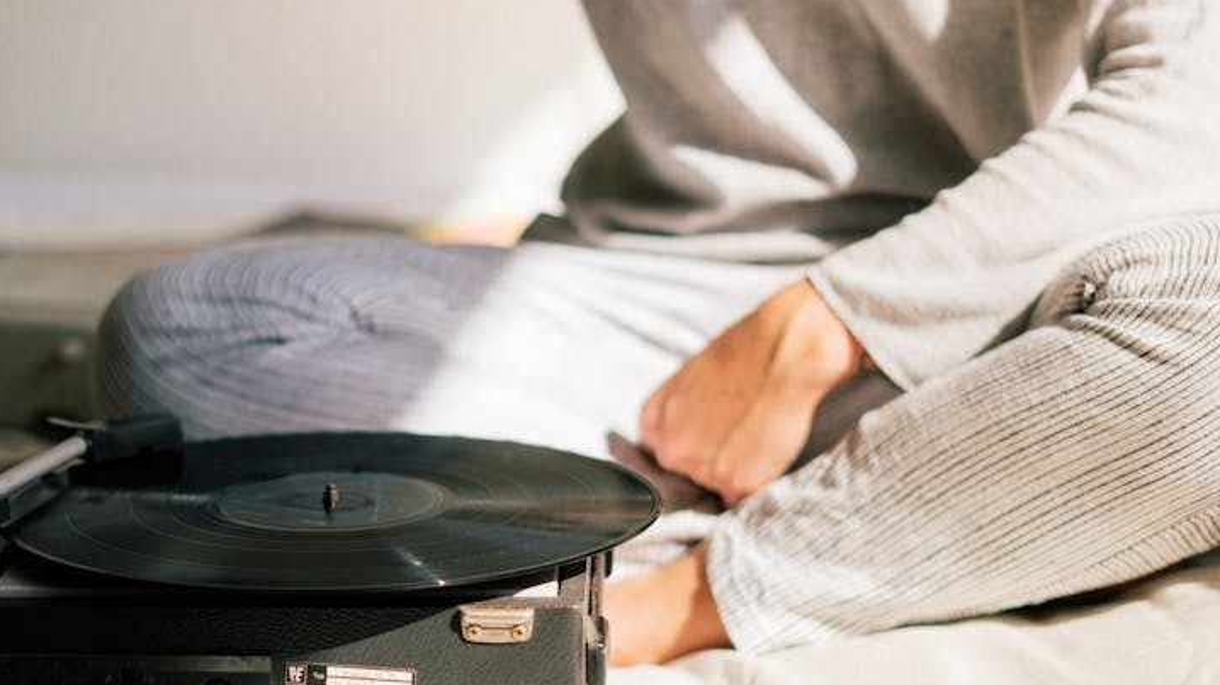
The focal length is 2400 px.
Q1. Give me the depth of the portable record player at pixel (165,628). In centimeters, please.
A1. About 107.1 centimeters.

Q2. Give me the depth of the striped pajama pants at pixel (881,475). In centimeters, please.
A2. About 123.8 centimeters.

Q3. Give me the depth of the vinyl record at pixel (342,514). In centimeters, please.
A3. About 113.3 centimeters.

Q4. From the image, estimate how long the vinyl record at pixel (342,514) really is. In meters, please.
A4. Roughly 0.304 meters.

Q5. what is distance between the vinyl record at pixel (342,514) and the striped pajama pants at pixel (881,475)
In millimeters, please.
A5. 293 millimeters or so.

